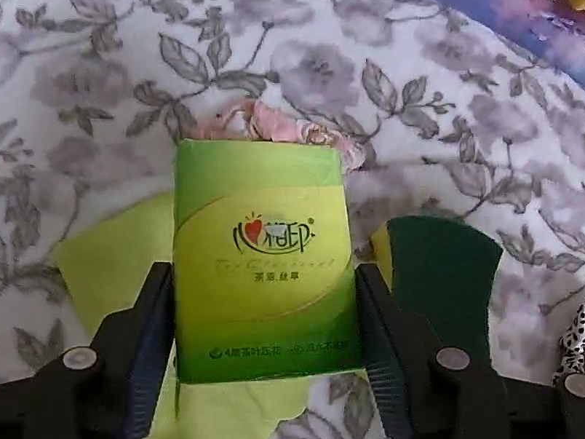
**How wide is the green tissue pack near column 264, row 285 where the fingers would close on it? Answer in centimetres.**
About 4.5 cm

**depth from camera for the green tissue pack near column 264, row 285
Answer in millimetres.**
About 106 mm

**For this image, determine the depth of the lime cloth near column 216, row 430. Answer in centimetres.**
About 18.9 cm

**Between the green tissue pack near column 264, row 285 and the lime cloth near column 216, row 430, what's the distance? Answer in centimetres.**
About 13.3 cm

